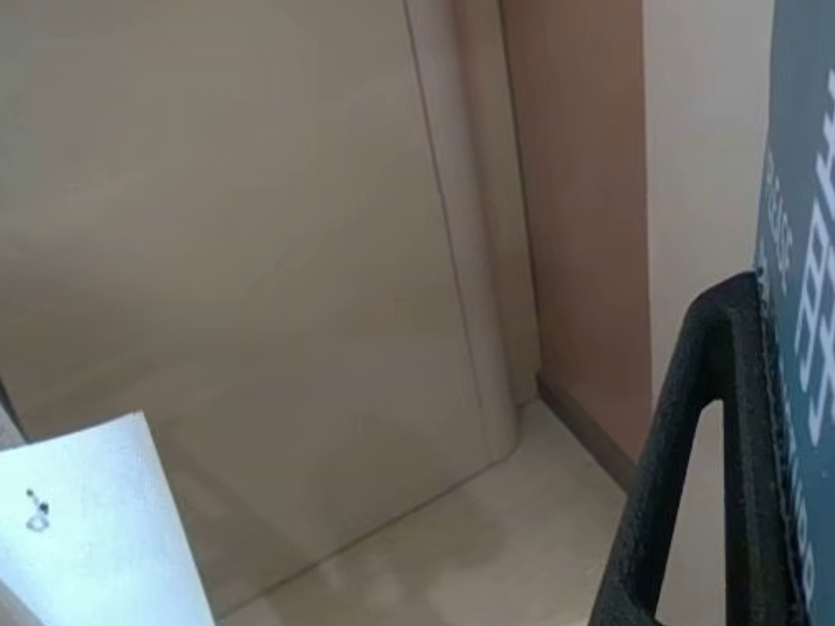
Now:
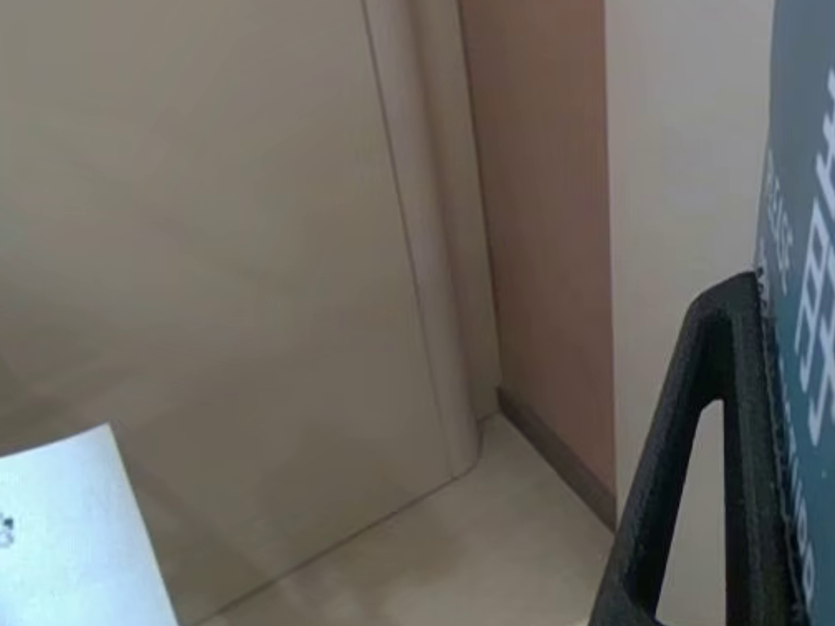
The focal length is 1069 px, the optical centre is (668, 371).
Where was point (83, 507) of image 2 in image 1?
[118, 493]
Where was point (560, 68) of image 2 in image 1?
[600, 54]
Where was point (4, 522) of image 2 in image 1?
[39, 507]
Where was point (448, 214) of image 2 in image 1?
[488, 200]
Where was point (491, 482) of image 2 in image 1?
[529, 468]
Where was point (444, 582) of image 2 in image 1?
[483, 567]
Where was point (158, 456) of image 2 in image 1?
[200, 441]
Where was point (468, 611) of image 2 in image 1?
[505, 597]
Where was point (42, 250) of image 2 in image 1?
[89, 236]
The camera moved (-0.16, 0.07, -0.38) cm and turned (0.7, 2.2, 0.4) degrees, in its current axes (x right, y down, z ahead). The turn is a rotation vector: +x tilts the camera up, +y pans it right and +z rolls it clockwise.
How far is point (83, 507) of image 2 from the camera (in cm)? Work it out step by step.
In image 1: (118, 493)
Lens distortion: small
Corrected for the turn = (118, 493) rotated by (-0.7, -2.2, -0.4) degrees = (65, 513)
Parallax in x = 65 - 83 = -18 px
Pixels from centre = 65 - 668 = -603 px
Depth = (focal length × move right - pixels from centre × move ahead) / parallax = (1069 × (-0.16) - (-603) × (-0.38)) / (-18) = (-171.04 - 229.14) / (-18) = -400.18 / (-18) = 22.2 cm
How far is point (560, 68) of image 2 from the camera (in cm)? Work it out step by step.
In image 1: (600, 54)
Lens distortion: small
Corrected for the turn = (600, 54) rotated by (-0.7, -2.2, -0.4) degrees = (557, 68)
Parallax in x = 557 - 560 = -3 px, too small to triangulate
Estimated depth ≈ 87.4 cm
